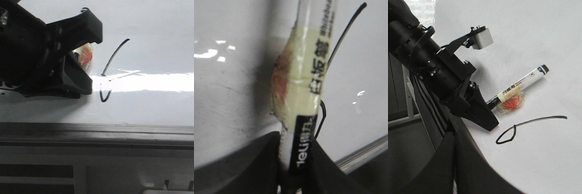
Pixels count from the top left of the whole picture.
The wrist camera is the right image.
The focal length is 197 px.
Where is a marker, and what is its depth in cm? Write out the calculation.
Location: (519, 87)
Endpoints: (489, 107), (547, 67)
Apparent span = sqrt((547 - 489)^2 + (107 - 67)^2) = 70 px
True span: about 10.5 cm
Depth = focal length * true span / apparent span = 197 * 10.5 / 70 = 29.6 cm
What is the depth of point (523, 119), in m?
0.29
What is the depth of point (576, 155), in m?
0.24
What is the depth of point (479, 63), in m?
0.39
